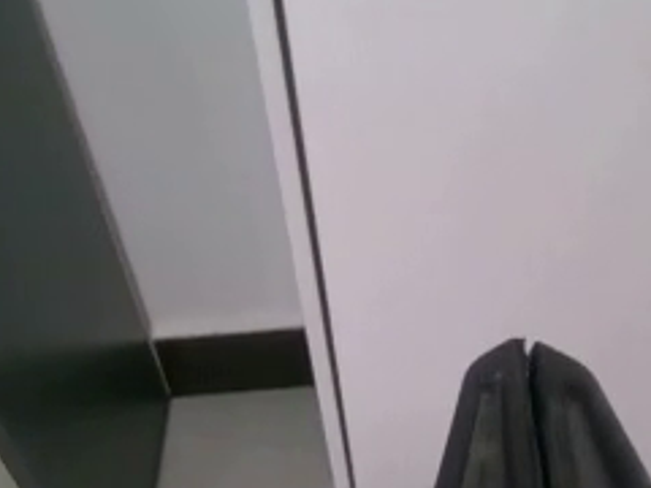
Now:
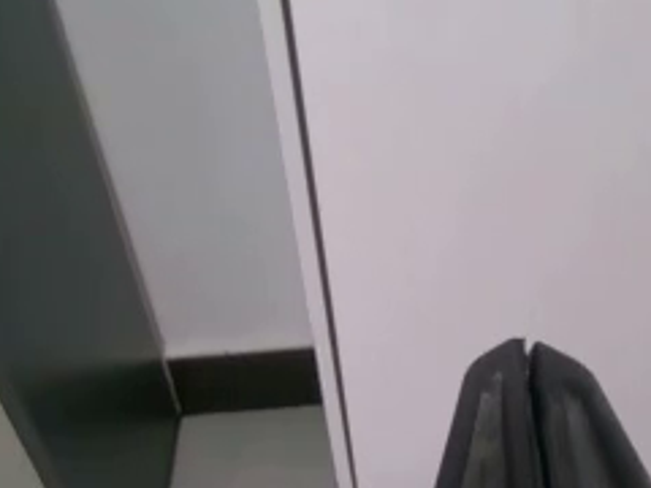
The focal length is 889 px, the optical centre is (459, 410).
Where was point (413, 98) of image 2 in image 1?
[419, 90]
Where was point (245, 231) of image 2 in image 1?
[234, 207]
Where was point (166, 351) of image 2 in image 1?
[153, 331]
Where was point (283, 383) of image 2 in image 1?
[276, 365]
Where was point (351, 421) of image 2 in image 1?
[347, 418]
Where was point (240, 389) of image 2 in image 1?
[231, 368]
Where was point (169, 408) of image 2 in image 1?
[158, 389]
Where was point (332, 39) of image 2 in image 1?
[328, 24]
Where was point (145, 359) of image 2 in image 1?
[130, 340]
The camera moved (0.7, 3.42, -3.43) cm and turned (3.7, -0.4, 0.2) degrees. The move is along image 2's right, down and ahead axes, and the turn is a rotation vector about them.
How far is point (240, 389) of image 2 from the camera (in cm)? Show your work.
In image 1: (231, 368)
Lens distortion: small
Without the rotation = (231, 368) rotated by (-3.7, 0.4, -0.2) degrees = (238, 426)
Shift in y = 426 - 389 = 37 px
Pixels from centre = 426 - 410 = 16 px
Depth = (focal length * move down - pixels from centre * move ahead) / shift = (889 * 3.42 - 16 * (-3.43)) / 37 = (3040.38 - (-54.88)) / 37 = 3095.26 / 37 = 83.7 cm
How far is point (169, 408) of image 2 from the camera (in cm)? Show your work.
In image 1: (158, 389)
Lens distortion: small
Without the rotation = (158, 389) rotated by (-3.7, 0.4, -0.2) degrees = (165, 447)
Shift in y = 447 - 408 = 39 px
Pixels from centre = 447 - 410 = 37 px
Depth = (focal length * move down - pixels from centre * move ahead) / shift = (889 * 3.42 - 37 * (-3.43)) / 39 = (3040.38 - (-126.91)) / 39 = 3167.29 / 39 = 81.2 cm
